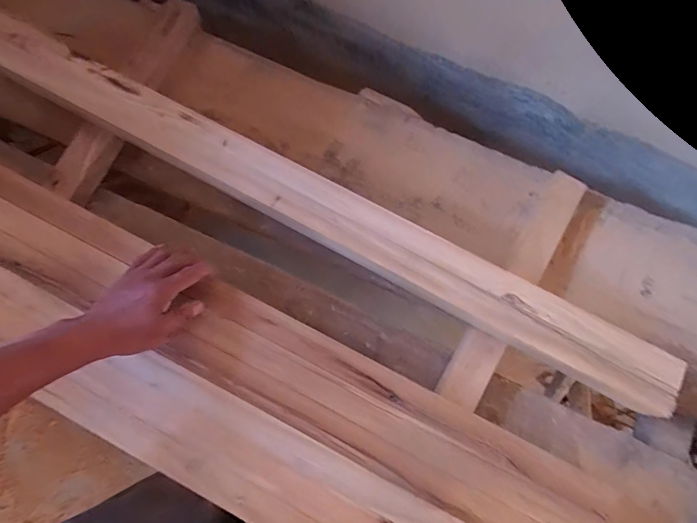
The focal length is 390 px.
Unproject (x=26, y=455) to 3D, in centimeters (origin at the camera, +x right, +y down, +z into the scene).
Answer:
(-101.2, 61.0, 121.8)

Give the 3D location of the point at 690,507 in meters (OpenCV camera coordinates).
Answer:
(0.489, 0.351, 0.567)

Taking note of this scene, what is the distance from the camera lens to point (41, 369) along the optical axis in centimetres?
37.3

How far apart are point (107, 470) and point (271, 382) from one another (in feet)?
3.631

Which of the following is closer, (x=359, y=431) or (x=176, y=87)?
(x=359, y=431)

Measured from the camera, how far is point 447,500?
0.476m

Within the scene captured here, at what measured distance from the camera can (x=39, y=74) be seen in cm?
62.4

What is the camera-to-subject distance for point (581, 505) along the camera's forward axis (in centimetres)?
47.7

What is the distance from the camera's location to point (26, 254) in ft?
1.794

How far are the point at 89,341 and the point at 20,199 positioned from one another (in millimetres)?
315

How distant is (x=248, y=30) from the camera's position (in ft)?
2.960

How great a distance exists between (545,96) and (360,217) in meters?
0.412

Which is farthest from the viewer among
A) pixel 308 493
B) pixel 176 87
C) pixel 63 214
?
pixel 176 87

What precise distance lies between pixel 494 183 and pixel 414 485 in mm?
481

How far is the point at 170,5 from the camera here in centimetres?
70.0

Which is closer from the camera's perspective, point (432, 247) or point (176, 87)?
point (432, 247)

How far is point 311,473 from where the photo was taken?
1.580ft

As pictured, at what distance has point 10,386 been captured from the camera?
35.0 cm

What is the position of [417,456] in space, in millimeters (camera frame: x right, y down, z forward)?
(84, 240, 484)

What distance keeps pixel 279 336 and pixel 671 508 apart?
1.992ft

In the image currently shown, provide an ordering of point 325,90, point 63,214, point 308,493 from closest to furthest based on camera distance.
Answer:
point 308,493, point 63,214, point 325,90

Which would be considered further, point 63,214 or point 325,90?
point 325,90

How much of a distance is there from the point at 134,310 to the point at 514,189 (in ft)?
1.984
